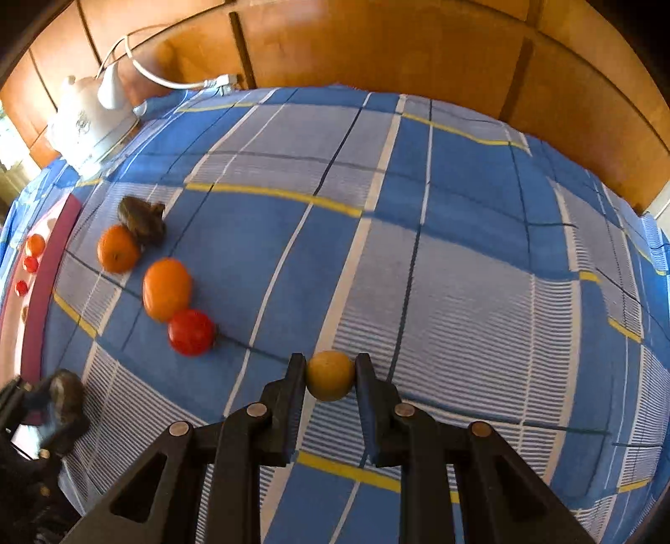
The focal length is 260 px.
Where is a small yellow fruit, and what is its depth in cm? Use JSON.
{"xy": [329, 376], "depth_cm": 11.0}
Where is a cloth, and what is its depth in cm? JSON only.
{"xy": [417, 233], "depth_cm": 16.1}
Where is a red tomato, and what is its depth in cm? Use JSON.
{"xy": [191, 331], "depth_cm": 12.2}
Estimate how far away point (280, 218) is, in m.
0.17
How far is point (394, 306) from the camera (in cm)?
14.2
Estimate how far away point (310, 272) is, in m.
0.15
